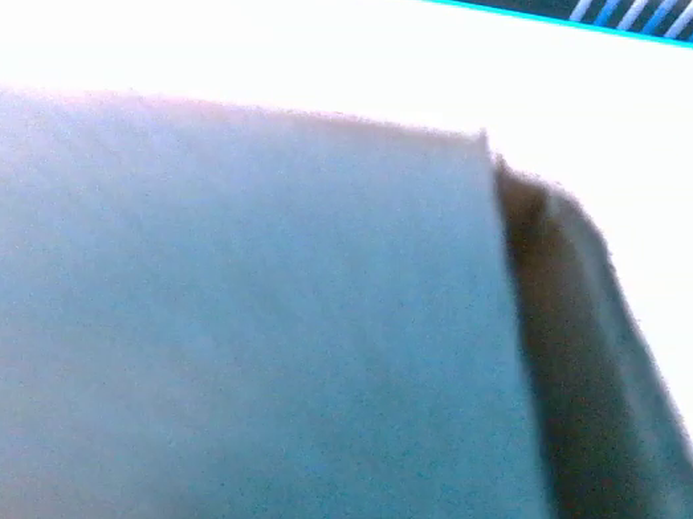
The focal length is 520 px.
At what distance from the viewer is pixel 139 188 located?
25.5 centimetres

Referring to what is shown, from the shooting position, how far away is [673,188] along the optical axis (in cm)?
30.7

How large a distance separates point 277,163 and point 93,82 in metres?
0.110

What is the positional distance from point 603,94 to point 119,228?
11.76 inches

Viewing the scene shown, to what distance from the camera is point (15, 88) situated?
0.892 ft

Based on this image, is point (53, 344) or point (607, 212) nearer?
point (53, 344)

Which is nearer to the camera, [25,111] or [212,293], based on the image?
[212,293]

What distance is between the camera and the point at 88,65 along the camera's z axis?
0.936 feet

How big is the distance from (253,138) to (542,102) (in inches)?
7.02

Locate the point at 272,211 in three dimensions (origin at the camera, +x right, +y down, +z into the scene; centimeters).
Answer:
(-3.7, -2.4, 26.0)

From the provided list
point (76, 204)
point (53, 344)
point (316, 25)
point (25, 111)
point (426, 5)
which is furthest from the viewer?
point (426, 5)

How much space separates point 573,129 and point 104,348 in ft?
0.932

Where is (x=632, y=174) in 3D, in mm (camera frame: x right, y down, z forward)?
(168, -50, 307)

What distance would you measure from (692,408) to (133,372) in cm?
25.6

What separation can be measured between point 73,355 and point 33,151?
0.111 m

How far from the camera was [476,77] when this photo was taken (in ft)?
1.066

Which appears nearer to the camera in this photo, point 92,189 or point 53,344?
point 53,344

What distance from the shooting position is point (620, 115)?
0.328 meters

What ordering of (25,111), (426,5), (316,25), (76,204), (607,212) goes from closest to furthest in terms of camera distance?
(76,204) → (25,111) → (607,212) → (316,25) → (426,5)

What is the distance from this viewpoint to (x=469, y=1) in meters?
0.370

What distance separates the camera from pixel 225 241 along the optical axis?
248mm

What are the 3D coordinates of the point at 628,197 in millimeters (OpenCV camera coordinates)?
(161, -35, 298)

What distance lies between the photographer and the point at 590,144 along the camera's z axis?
313mm
